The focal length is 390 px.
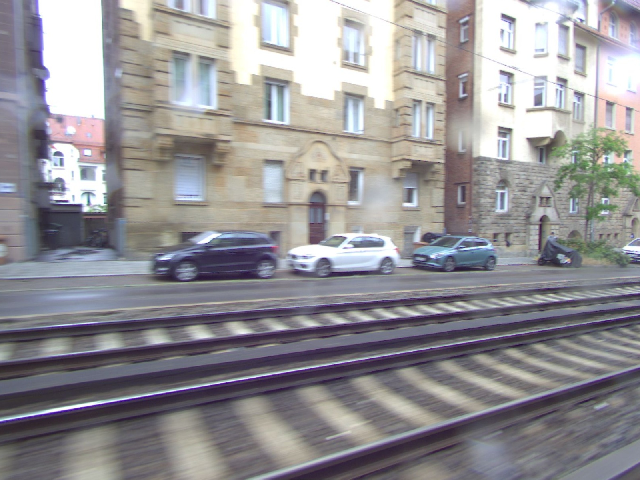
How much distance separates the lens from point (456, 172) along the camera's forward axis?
25.8 m

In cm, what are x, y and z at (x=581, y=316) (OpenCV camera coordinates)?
(509, 144, 797)

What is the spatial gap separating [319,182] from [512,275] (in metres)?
8.83

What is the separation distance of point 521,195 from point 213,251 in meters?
22.8

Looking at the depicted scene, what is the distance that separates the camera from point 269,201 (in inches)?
678

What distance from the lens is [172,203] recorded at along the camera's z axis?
15039mm

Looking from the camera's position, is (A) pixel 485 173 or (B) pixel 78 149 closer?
(A) pixel 485 173

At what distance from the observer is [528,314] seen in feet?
24.0

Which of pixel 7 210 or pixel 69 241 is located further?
pixel 69 241

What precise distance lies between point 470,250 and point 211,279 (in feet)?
38.5

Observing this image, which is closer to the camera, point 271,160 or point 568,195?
point 271,160

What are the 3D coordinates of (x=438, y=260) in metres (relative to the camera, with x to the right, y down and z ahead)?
(4.81, 0.81, 16.37)

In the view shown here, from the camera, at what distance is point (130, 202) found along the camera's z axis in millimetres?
14162

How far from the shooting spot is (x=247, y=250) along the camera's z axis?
11.9 metres

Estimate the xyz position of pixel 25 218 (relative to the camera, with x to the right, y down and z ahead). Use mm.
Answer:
(-10033, -717, 12909)

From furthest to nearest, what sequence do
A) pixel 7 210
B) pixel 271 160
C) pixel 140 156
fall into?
pixel 271 160, pixel 140 156, pixel 7 210

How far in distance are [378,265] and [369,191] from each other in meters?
6.51

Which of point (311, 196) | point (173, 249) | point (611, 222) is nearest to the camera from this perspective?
point (173, 249)

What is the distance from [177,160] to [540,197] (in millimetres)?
24122

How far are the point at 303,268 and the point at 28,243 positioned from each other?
965 centimetres

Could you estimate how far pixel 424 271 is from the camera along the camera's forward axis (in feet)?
49.3

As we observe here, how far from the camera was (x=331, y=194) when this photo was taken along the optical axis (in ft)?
61.7

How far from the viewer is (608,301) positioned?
29.9ft
